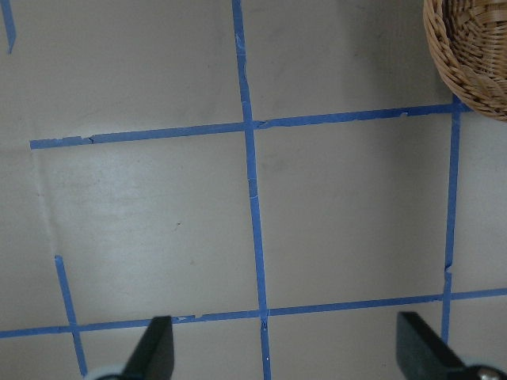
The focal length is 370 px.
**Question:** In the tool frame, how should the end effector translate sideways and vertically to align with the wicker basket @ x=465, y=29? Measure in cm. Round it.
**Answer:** 21 cm to the right, 20 cm up.

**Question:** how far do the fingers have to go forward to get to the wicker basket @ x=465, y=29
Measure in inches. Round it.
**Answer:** Approx. 10 in.

